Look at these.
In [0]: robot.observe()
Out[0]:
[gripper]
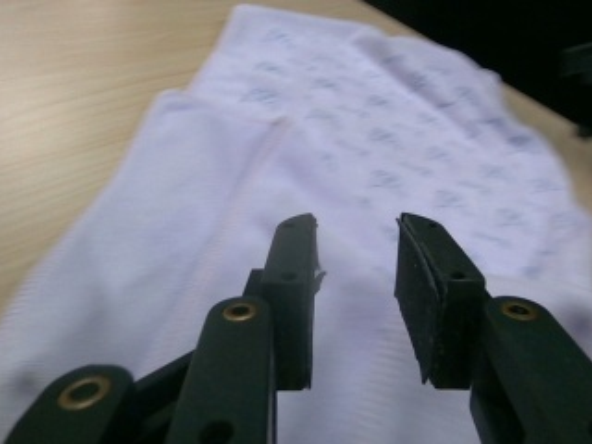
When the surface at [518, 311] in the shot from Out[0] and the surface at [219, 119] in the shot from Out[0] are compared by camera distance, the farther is the surface at [219, 119] in the shot from Out[0].
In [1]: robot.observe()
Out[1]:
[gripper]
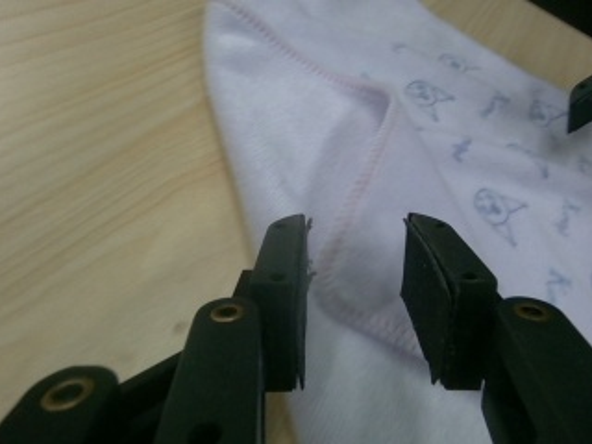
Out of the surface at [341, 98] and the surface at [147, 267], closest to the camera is the surface at [147, 267].
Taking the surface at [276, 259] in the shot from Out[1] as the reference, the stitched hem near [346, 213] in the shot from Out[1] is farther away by 0.06 metres.
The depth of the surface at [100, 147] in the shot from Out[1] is 0.16 metres.
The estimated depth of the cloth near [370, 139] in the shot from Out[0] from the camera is 0.33 metres.
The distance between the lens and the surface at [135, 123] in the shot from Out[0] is 0.27 metres.
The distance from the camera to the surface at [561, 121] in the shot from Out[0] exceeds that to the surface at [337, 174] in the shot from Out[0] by 0.23 metres.
